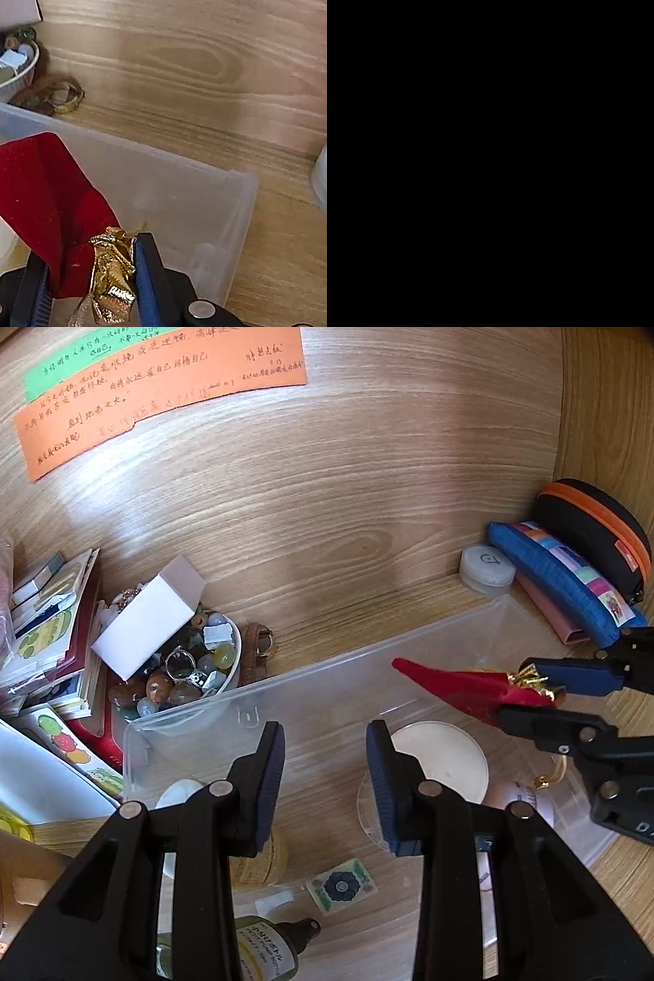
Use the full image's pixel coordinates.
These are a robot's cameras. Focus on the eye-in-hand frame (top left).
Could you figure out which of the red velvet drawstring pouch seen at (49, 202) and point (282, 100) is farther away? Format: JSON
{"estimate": "point (282, 100)"}

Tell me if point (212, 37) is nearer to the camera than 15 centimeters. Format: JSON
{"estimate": false}

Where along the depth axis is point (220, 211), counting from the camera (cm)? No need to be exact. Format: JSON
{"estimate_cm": 17}

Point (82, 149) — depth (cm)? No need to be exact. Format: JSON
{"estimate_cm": 18}

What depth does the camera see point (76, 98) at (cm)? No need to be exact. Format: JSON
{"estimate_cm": 30}

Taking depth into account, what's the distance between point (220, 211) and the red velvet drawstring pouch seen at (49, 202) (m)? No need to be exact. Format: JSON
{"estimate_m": 0.09}

